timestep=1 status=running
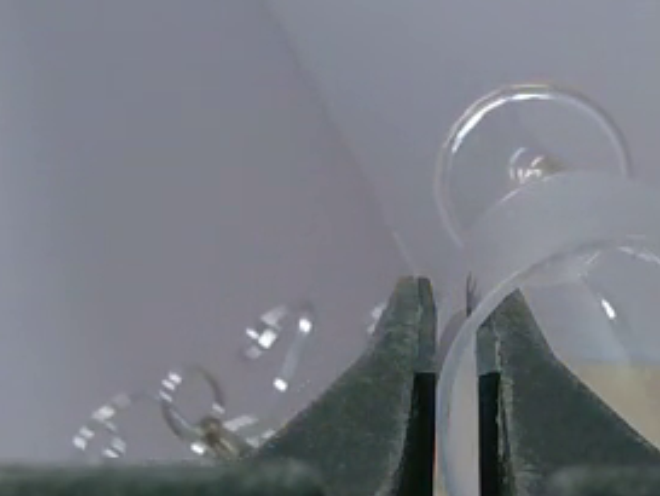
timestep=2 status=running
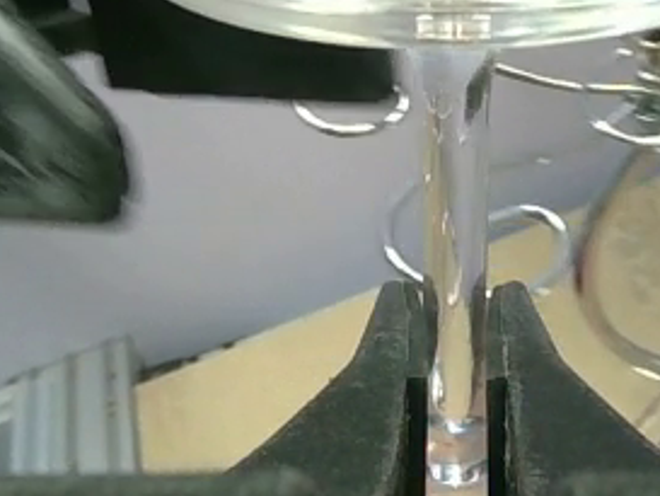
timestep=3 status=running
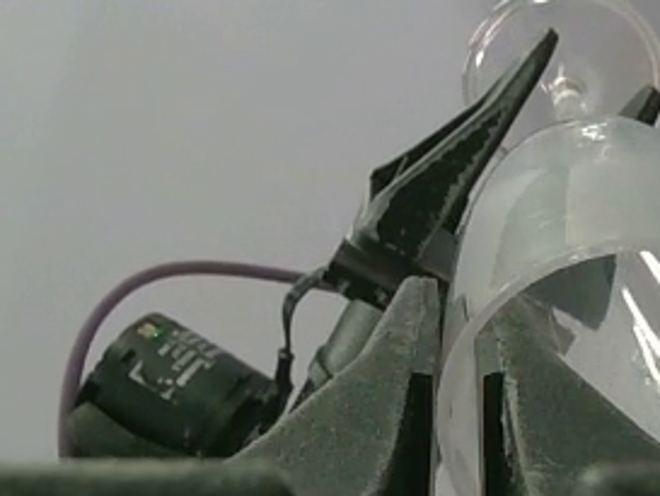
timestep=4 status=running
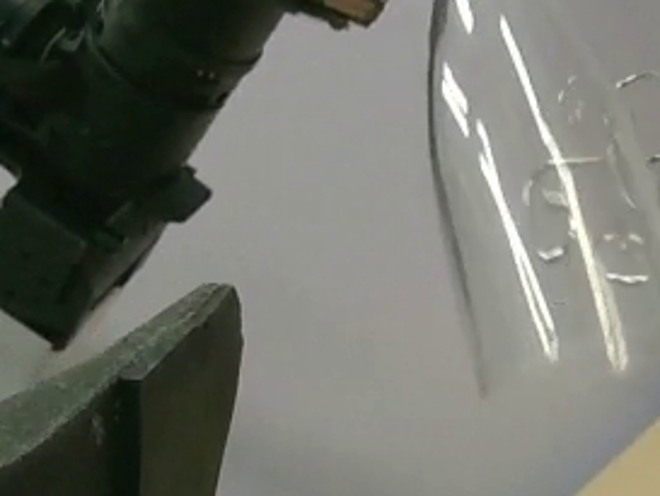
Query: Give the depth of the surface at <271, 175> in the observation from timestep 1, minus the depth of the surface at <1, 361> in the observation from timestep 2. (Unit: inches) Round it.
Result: 6 in
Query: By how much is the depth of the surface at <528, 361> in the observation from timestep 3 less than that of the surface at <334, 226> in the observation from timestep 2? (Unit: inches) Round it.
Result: 26 in
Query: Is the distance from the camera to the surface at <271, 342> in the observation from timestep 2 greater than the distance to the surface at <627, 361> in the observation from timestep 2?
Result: yes
